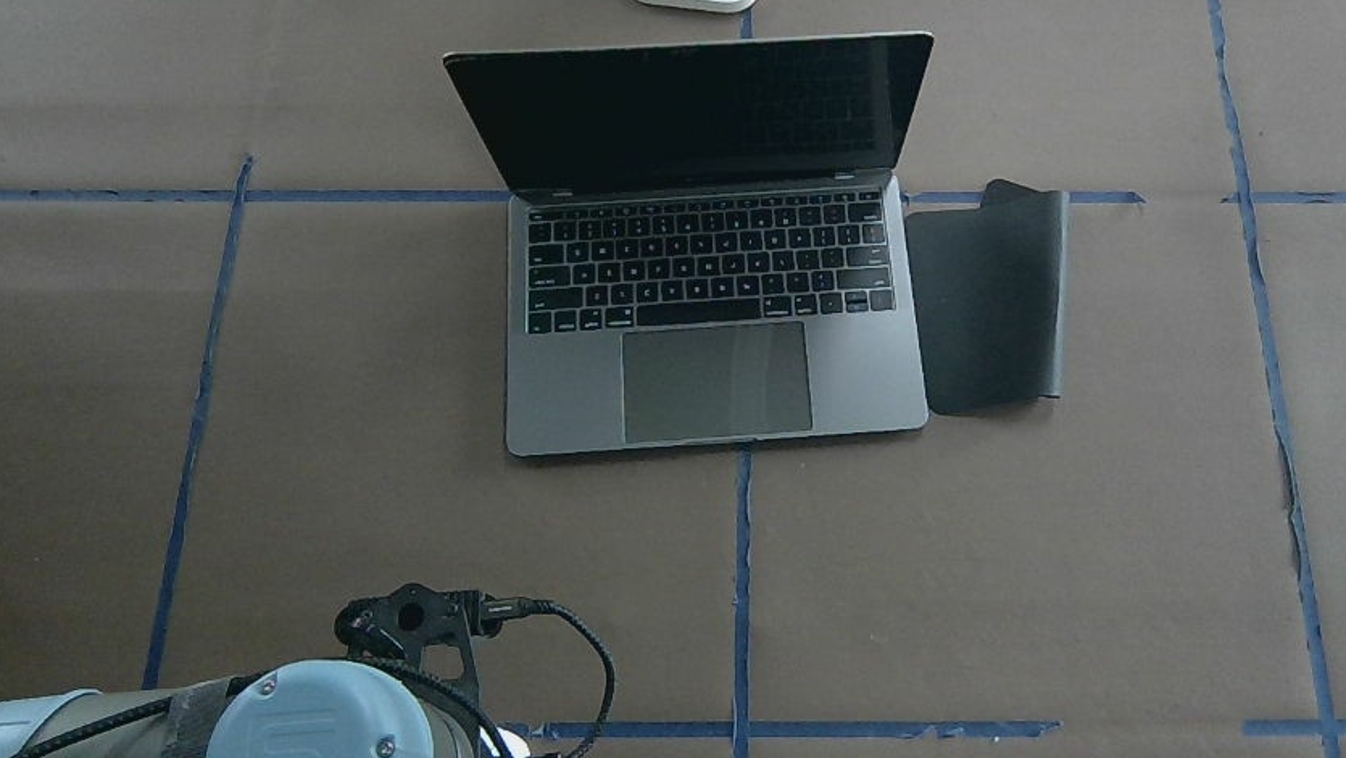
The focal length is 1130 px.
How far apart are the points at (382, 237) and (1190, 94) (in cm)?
66.7
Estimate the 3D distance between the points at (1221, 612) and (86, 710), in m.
0.681
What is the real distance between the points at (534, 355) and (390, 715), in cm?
42.5
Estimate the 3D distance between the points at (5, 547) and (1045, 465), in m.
0.741
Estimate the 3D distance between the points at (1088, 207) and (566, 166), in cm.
41.6
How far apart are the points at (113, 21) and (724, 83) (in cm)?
52.0
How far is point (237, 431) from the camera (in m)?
0.825
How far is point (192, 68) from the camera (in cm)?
93.4
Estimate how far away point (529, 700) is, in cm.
76.2
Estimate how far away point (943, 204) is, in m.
0.896
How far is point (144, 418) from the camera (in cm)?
82.7
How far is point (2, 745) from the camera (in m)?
0.443
